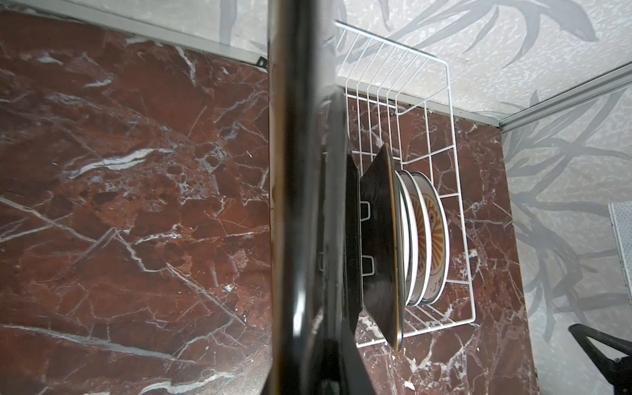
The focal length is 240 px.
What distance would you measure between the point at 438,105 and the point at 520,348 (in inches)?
23.93

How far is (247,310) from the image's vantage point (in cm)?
37.9

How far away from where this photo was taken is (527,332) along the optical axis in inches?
24.37

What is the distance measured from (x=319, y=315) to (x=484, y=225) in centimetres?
70.7

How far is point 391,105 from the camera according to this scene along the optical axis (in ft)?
1.847

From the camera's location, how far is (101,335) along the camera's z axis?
31.1 centimetres

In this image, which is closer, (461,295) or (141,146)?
(141,146)

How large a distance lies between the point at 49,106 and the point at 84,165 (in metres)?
0.084

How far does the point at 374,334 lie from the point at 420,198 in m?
0.276

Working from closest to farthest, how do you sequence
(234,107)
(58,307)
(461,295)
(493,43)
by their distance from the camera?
(58,307)
(234,107)
(493,43)
(461,295)

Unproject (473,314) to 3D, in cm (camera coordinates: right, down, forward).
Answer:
(26.2, 18.2, 40.4)

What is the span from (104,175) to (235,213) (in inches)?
6.99

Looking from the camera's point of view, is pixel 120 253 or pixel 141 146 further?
pixel 141 146

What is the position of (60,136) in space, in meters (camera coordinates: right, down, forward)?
(-0.338, -0.075, 0.326)

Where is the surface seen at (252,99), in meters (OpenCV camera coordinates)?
(-0.112, -0.164, 0.437)

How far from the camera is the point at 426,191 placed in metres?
0.336

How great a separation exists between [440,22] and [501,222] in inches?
19.73

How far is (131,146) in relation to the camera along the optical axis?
0.355 m

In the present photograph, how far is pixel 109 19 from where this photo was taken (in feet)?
1.232

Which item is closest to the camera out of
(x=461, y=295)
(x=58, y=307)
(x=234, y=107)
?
(x=58, y=307)

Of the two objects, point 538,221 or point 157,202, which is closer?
point 157,202

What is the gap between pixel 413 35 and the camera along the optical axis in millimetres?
450

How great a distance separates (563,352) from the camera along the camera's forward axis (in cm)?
61.8
